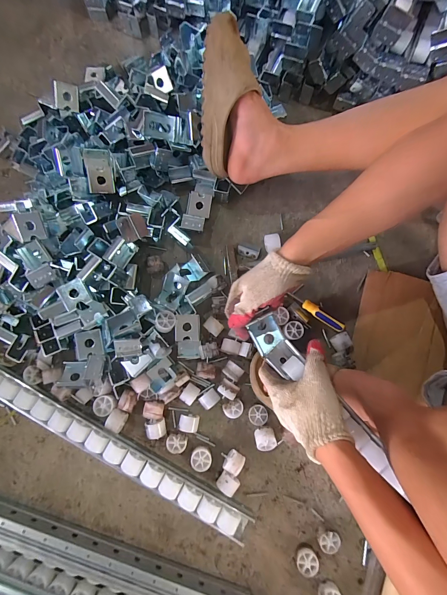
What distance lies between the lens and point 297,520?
0.492m

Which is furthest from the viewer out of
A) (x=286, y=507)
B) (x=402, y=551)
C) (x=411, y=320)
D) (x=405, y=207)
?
(x=411, y=320)

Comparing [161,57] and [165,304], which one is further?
[161,57]

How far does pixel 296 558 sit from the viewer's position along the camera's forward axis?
47.3cm

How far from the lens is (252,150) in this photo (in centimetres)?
49.8

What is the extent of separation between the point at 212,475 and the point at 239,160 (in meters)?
0.562

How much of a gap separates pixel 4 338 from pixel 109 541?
0.390m

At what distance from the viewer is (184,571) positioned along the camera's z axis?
45.9 centimetres

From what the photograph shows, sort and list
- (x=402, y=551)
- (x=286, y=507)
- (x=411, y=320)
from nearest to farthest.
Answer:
1. (x=402, y=551)
2. (x=286, y=507)
3. (x=411, y=320)

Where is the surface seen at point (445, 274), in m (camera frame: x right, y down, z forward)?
(0.359, -0.037, 0.457)

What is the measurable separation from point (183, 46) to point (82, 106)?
283mm

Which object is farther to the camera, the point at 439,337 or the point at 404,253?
the point at 404,253

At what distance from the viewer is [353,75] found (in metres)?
0.604

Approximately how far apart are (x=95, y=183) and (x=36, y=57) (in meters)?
0.477

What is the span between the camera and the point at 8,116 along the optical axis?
2.166ft

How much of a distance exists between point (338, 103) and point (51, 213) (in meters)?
0.649

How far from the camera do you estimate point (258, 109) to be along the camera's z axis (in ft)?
1.598

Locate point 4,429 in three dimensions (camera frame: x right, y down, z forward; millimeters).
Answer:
(-395, 239, 511)

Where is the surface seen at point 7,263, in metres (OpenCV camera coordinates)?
(-0.387, -0.061, 0.505)

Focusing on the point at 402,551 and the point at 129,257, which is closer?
the point at 402,551

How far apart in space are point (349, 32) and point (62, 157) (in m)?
0.582

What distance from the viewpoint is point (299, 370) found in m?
0.382

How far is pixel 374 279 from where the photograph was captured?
1.831 feet
